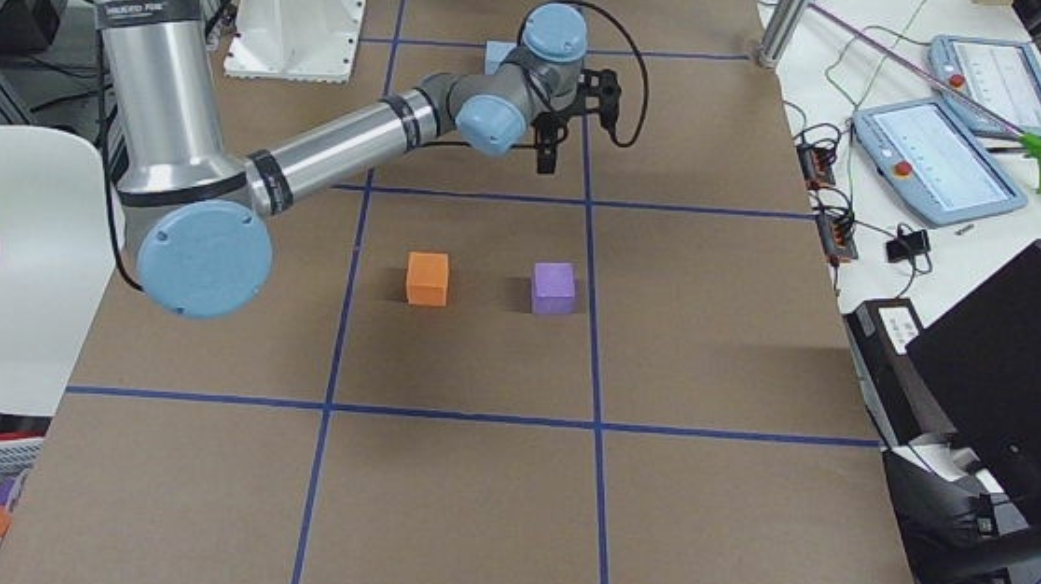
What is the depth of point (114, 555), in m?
0.91
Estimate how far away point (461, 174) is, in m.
1.27
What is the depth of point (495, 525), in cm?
92.6
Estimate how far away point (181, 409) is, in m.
1.01
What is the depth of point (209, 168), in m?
0.63
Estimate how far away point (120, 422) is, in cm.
100.5
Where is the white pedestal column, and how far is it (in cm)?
(290, 19), 136.4 cm
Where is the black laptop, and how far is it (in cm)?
(991, 361), 86.2 cm
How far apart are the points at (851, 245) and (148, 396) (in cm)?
123.8
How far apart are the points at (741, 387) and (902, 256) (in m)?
0.49
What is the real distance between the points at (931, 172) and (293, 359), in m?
1.27
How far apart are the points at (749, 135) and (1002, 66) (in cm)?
72.7
